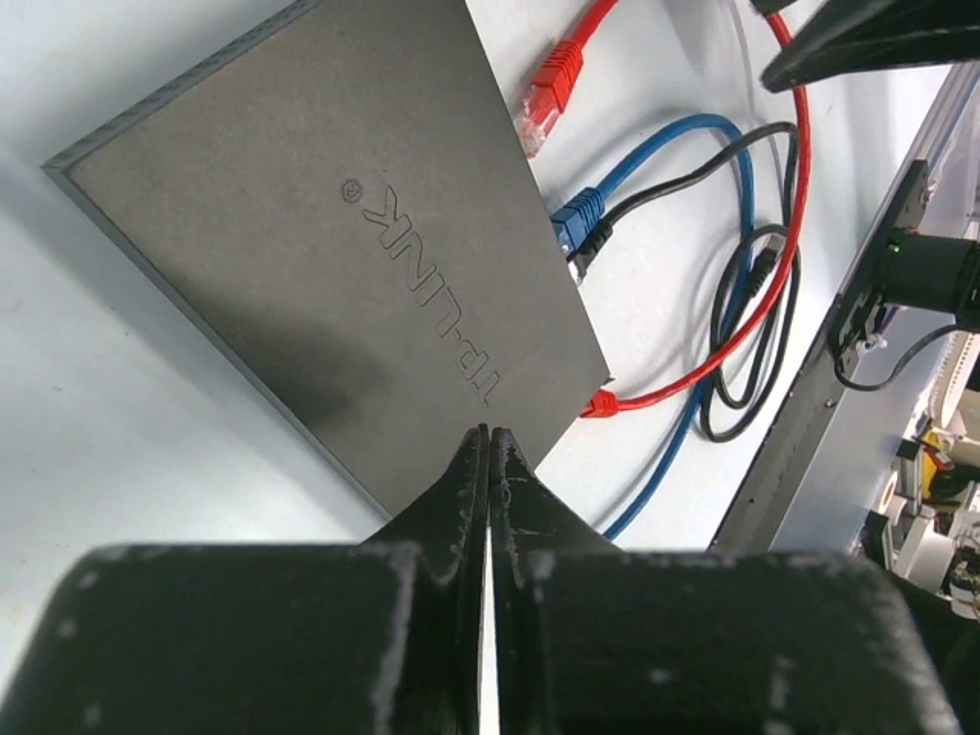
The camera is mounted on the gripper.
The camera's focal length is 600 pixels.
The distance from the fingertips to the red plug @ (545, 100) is 4.7 inches.
